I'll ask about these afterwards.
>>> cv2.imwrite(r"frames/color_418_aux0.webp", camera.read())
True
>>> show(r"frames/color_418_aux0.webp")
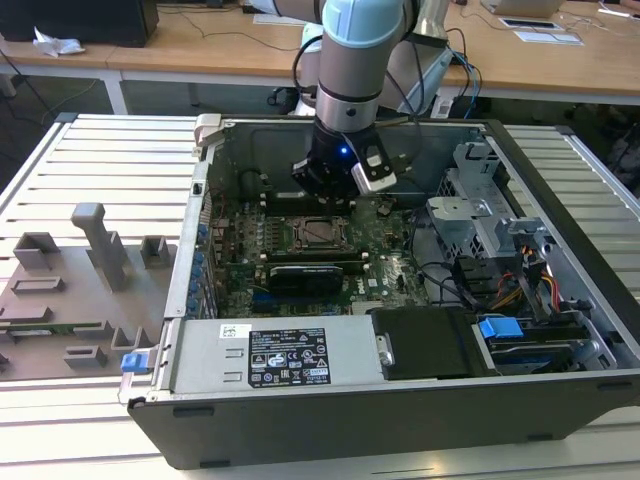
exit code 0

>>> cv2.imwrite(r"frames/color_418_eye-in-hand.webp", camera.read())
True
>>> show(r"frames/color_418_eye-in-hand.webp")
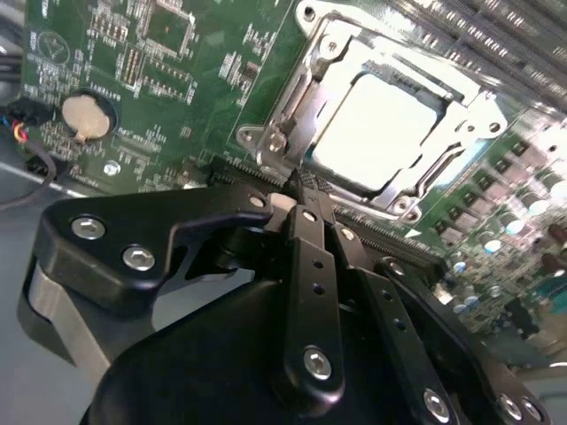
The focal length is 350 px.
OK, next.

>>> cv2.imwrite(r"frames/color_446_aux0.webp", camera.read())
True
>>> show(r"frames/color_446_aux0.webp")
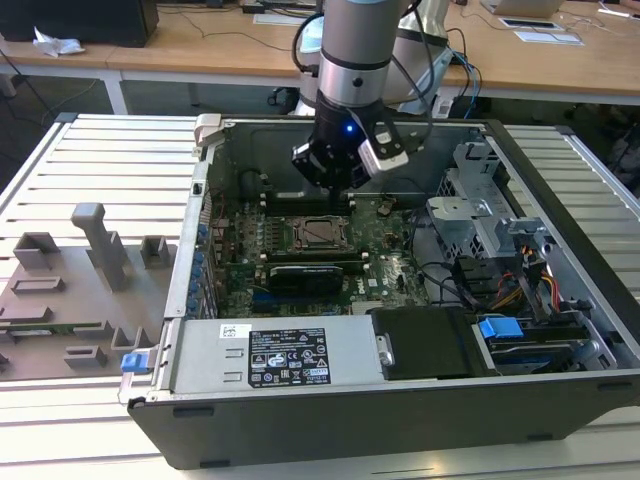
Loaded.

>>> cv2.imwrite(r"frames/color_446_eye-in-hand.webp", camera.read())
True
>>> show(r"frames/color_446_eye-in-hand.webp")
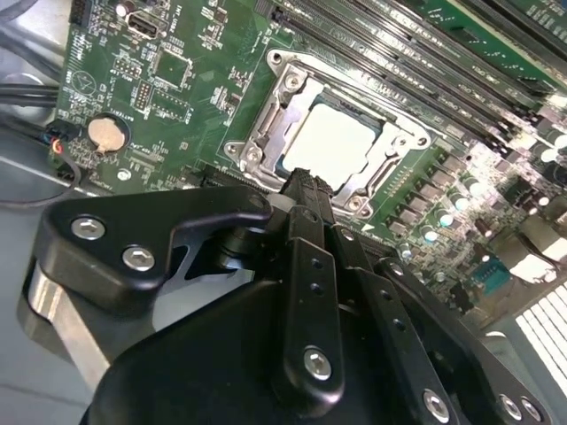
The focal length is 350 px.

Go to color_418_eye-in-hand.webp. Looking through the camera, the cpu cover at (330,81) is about 5.4 inches away.
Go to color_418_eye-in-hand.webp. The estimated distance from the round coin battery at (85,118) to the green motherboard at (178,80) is 1.8 inches.
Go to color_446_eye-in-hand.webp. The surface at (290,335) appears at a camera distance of 2.6 inches.
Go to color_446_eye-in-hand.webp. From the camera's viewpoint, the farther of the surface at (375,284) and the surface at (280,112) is the surface at (280,112).
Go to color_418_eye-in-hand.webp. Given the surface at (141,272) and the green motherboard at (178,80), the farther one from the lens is the green motherboard at (178,80).
